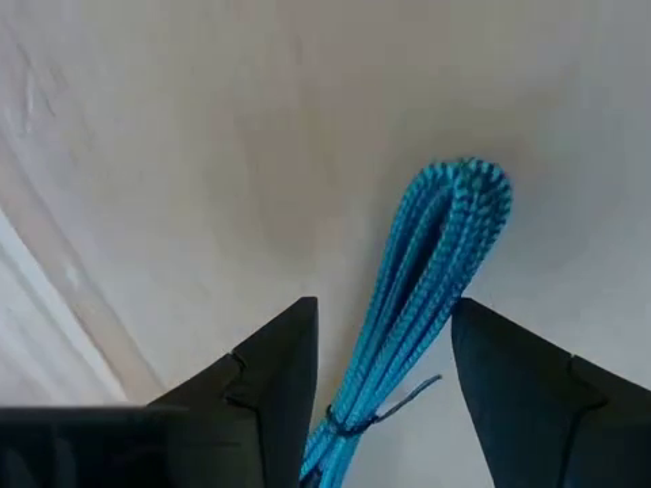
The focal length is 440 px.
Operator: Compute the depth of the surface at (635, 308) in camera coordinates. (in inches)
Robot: 5.0 in
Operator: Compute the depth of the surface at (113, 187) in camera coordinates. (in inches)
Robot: 4.6 in
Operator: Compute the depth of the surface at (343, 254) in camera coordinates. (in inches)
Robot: 4.8 in
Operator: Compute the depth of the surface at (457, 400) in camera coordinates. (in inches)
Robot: 5.7 in
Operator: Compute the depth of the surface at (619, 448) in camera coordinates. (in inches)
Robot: 1.9 in
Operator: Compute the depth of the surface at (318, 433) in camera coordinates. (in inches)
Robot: 5.7 in
